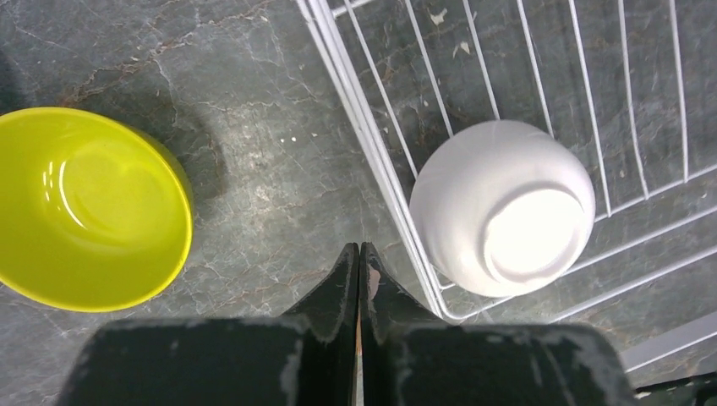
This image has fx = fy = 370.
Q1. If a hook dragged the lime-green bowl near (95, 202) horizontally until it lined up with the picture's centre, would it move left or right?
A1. right

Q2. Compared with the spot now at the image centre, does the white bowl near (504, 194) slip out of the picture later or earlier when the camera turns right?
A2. later

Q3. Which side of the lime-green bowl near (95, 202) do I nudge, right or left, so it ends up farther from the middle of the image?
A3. right

